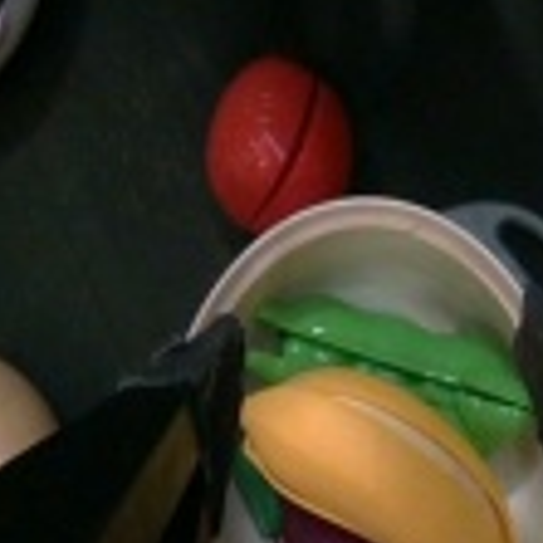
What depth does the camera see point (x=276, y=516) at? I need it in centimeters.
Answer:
24.4 centimetres.
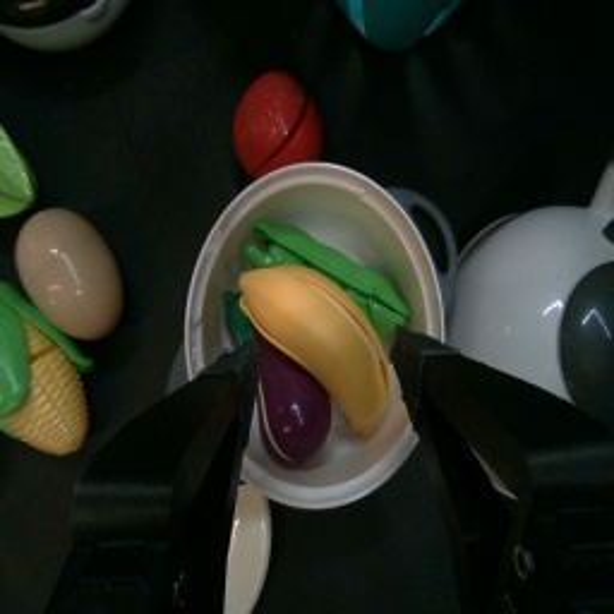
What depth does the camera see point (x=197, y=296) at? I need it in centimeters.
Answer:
18.2 centimetres.
